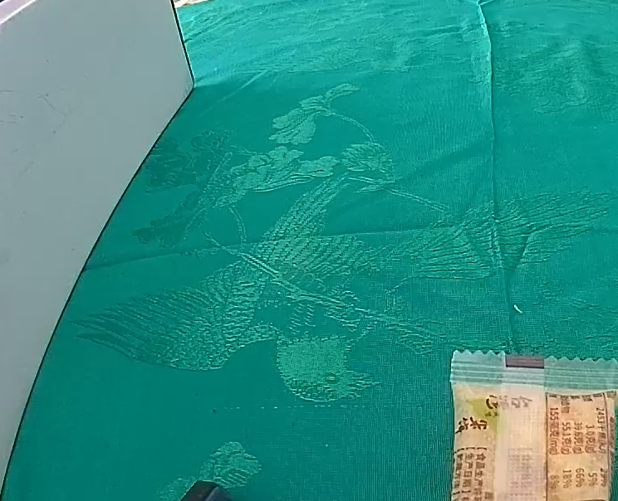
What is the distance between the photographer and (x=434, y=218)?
0.164 m

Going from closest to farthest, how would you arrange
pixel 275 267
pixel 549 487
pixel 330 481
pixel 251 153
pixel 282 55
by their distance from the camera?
pixel 549 487, pixel 330 481, pixel 275 267, pixel 251 153, pixel 282 55

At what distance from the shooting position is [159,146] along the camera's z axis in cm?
24.6

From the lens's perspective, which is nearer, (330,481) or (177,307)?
(330,481)

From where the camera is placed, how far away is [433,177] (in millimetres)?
180

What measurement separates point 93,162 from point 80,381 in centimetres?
9.4

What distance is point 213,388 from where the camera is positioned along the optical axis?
0.444 feet

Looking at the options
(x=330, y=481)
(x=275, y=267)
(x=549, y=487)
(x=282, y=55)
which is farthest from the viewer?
(x=282, y=55)

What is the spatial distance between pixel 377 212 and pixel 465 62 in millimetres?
130

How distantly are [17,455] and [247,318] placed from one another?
8.9cm

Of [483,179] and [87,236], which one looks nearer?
[483,179]

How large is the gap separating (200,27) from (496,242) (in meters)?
0.337

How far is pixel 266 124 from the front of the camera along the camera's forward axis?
0.772ft

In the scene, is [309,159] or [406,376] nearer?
[406,376]

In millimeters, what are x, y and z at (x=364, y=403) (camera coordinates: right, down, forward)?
(13, 37, 121)

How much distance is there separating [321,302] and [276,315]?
0.014 meters

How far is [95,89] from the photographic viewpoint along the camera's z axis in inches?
7.81

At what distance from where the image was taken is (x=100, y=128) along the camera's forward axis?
20.5cm

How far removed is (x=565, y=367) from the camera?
100mm

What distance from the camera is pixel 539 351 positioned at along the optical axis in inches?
4.70

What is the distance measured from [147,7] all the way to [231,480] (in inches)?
8.68

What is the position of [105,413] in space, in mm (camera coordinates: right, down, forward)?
(-62, 44, 138)

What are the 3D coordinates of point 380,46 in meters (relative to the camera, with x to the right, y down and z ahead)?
(0.035, -0.121, 0.282)
